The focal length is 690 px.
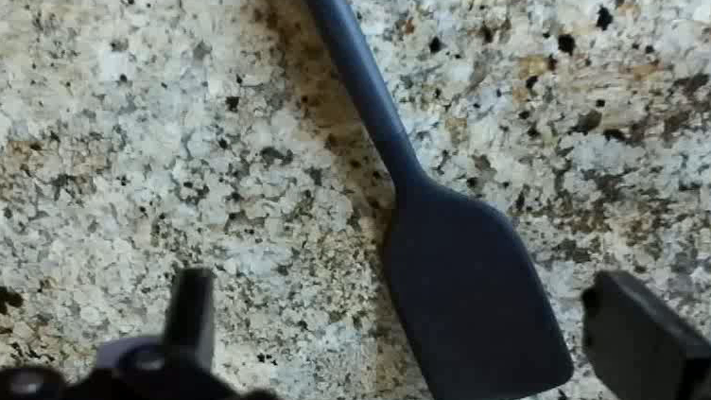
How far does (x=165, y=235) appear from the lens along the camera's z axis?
486 mm

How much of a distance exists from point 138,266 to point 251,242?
91 mm

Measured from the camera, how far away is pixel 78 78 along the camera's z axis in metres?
0.44

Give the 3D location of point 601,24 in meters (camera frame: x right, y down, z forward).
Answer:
(0.133, -0.096, 0.405)

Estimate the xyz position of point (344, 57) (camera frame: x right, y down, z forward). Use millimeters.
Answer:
(-7, -82, 405)

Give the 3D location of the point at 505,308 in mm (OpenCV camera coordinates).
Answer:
(97, 72, 466)

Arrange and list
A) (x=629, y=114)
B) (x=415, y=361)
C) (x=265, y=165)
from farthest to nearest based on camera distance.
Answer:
(x=415, y=361) > (x=265, y=165) > (x=629, y=114)

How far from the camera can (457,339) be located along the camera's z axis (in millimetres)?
476

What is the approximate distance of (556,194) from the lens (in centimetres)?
44.9

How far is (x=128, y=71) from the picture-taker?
0.44 meters

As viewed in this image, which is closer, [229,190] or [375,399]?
[229,190]

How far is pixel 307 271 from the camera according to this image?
48.8cm

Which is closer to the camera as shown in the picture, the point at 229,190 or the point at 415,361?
the point at 229,190

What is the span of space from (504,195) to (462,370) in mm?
124

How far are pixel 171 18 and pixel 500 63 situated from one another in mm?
198

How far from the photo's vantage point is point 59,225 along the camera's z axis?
0.49m

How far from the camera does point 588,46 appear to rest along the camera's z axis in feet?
1.34

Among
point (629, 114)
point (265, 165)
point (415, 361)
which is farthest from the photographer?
point (415, 361)

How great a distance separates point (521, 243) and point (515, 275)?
2.1 centimetres

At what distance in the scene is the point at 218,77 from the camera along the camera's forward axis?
43.4 cm

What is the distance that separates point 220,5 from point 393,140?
132 millimetres

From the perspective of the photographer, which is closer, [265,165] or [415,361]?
[265,165]

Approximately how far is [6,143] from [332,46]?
0.798 ft
